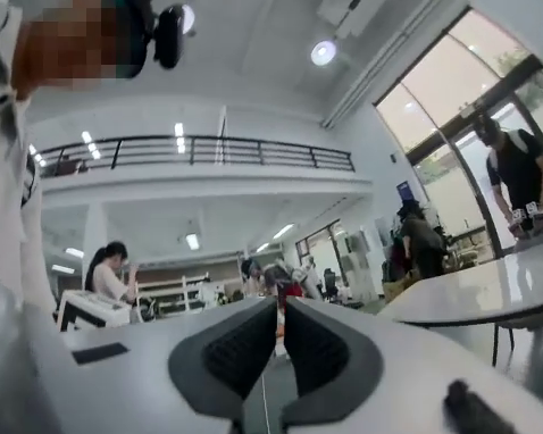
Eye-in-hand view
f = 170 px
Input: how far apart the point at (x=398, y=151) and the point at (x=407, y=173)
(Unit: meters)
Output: I get 0.565 meters.
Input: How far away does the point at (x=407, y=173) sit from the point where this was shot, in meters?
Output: 3.106 meters.
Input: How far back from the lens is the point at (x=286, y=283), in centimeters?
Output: The camera is 194.0 centimeters from the point at (x=286, y=283).
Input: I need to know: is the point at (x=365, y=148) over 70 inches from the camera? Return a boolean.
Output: true
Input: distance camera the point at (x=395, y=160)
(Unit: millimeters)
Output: The camera is 3298 millimeters from the point at (x=395, y=160).
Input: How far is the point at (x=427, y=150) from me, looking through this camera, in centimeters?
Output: I'd estimate 274.0 centimeters.
